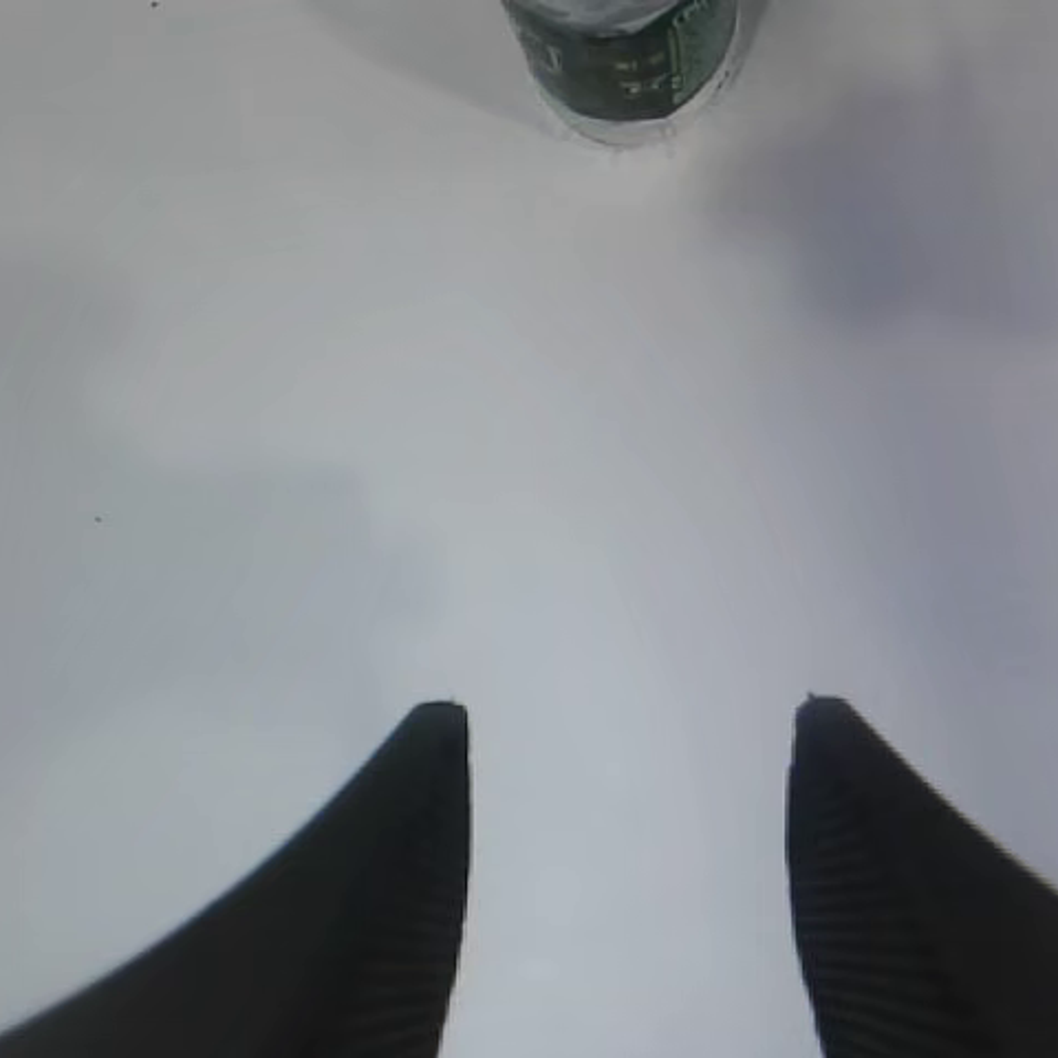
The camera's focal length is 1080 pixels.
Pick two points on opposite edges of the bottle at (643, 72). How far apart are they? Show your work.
Physical size ≈ 5.5 cm
Edge pixels: (532, 72), (728, 72)
Size in the image = 728 - 532 = 196 px
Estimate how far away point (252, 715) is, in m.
0.330
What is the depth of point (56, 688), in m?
0.338
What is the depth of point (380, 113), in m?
0.333
